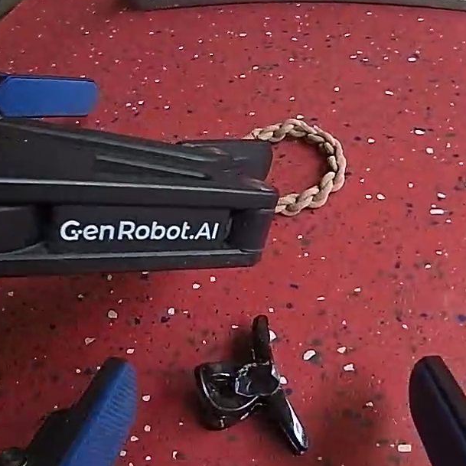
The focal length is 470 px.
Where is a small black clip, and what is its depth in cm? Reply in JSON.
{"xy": [235, 390], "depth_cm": 12.6}
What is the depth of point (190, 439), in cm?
13.4
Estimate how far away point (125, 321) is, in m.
0.161
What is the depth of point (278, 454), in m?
0.129
